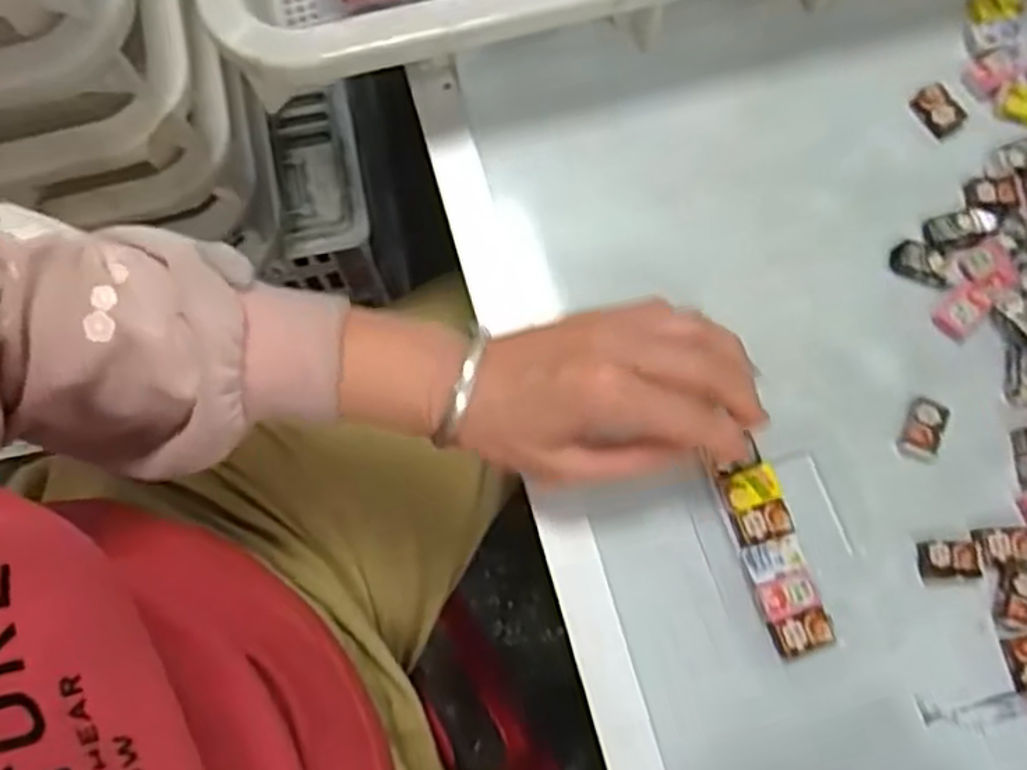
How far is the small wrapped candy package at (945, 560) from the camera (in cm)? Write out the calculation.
Endpoints: (916, 561), (979, 557)
Physical size ≈ 2.9 cm
Size in the image = √((979 − 916)² + (561 − 557)²) = 63 px
Focal length ≈ 850 px
Distance = focal length × physical size / size in the image = 850 × 2.9 / 63 = 39.1 cm
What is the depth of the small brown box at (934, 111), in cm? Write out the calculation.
Endpoints: (919, 88), (956, 132)
Physical size ≈ 3.0 cm
Size in the image = √((956 − 919)² + (132 − 88)²) = 57 px
Distance = focal length × physical size / size in the image = 850 × 3.0 / 57 = 44.7 cm
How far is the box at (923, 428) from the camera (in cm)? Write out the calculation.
Endpoints: (933, 399), (912, 458)
Physical size ≈ 3.0 cm
Size in the image = √((933 − 912)² + (458 − 399)²) = 63 px
Distance = focal length × physical size / size in the image = 850 × 3.0 / 63 = 40.5 cm
